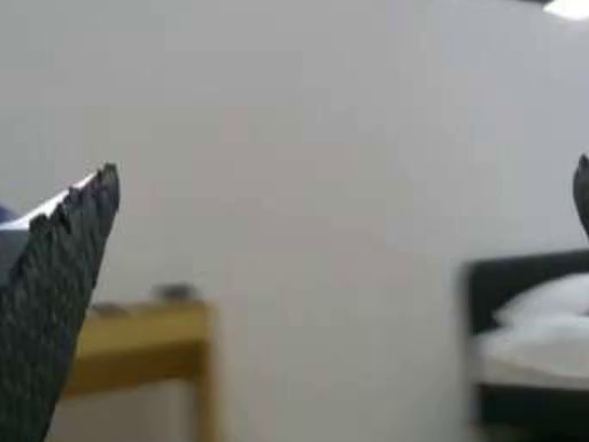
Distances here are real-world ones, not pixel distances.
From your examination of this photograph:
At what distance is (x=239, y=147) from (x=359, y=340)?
90.2 cm

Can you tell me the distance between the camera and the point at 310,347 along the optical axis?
2.619 m

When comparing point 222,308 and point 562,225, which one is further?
point 562,225

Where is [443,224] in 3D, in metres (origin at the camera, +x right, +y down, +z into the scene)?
(0.802, 0.009, 2.994)

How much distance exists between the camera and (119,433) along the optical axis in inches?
91.48

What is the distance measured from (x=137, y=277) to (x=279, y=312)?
646mm

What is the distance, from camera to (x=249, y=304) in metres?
2.537

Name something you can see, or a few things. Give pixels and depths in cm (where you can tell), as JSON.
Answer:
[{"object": "wooden table", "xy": [144, 349]}, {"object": "bed", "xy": [556, 349], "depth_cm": 263.2}, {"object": "plain white wall", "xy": [326, 95], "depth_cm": 280.3}]

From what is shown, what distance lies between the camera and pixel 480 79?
3205 millimetres

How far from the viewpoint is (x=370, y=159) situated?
2.868 m

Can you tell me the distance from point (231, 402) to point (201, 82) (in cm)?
108.0

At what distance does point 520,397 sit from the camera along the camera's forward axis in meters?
2.855

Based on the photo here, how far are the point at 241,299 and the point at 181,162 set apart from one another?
0.527 meters

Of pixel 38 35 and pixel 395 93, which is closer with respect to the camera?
pixel 38 35

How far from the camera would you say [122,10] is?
2.443 m

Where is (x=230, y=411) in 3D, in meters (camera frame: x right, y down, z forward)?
(-0.275, 0.611, 2.441)

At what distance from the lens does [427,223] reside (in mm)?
2955
